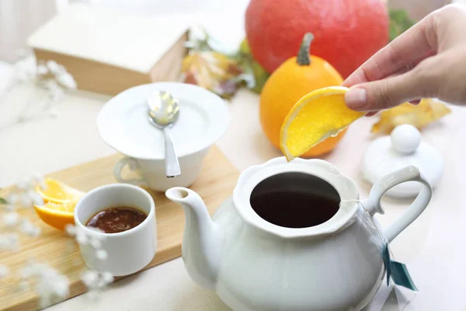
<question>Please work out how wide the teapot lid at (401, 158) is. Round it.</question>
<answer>8 centimeters.</answer>
